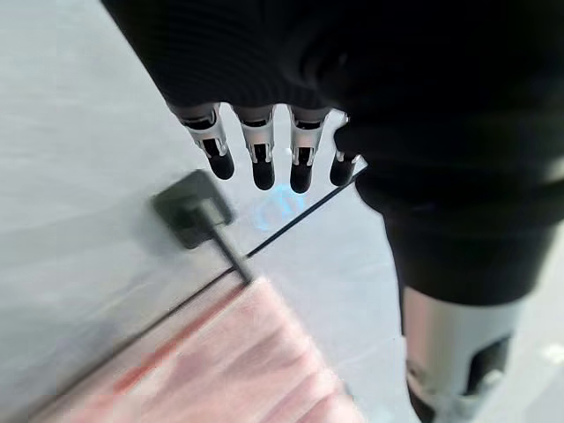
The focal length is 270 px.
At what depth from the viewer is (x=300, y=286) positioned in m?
0.382

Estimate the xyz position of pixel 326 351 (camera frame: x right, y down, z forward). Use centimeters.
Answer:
(5.9, 19.2, 42.8)

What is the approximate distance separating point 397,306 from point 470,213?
1.595 feet

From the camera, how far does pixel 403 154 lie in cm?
6.2

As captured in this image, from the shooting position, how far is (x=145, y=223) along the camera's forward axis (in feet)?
0.906

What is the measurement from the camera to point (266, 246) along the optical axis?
0.346 m

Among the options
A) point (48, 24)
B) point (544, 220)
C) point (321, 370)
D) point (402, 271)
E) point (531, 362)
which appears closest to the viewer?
point (544, 220)

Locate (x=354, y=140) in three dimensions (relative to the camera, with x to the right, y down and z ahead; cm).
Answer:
(1.7, -2.2, 7.1)

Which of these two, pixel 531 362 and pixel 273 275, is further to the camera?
pixel 531 362

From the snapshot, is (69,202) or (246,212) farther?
(246,212)

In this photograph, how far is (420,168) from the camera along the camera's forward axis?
0.064 m

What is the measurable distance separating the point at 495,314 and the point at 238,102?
100 millimetres

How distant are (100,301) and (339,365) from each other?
35.3 cm

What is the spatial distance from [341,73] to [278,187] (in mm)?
283

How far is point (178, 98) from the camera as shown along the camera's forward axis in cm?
9.2

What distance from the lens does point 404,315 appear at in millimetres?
98

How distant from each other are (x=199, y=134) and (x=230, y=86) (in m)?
0.060

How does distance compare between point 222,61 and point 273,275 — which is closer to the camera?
point 222,61

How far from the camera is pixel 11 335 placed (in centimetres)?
23.9

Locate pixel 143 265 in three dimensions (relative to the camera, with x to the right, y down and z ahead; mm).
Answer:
(-147, 39, 281)

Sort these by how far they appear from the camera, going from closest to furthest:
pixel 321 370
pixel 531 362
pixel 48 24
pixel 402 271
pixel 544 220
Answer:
pixel 544 220, pixel 402 271, pixel 48 24, pixel 321 370, pixel 531 362

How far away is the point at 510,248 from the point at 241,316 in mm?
301

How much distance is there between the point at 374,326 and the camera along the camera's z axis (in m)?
0.475
